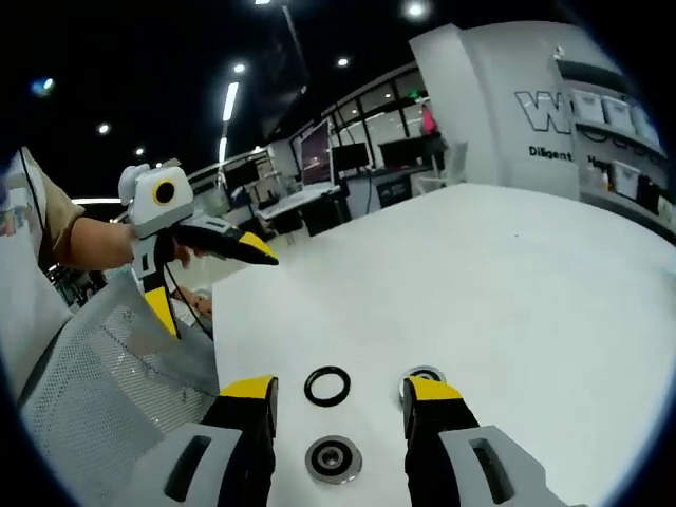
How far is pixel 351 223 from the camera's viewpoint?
2.264ft

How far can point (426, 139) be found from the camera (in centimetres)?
206.4

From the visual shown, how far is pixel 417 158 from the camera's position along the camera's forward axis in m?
2.235

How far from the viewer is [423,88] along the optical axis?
215.3 centimetres

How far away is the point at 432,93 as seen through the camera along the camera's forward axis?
171.6 centimetres

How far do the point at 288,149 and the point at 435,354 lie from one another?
4687 mm

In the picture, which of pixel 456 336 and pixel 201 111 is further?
pixel 201 111

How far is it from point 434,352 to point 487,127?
2.274m

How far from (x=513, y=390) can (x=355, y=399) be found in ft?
0.500

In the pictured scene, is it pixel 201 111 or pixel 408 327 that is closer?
pixel 408 327

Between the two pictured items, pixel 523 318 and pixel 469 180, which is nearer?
pixel 523 318

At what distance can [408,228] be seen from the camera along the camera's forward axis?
0.537 metres

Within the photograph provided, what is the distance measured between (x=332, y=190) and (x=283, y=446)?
0.647 meters

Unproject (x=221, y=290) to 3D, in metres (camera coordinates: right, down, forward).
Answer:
(-0.278, 0.052, 0.467)

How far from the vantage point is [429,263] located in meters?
0.368

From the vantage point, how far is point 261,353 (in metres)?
0.264

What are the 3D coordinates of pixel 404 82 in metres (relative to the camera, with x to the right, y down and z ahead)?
(0.923, -2.708, 2.323)
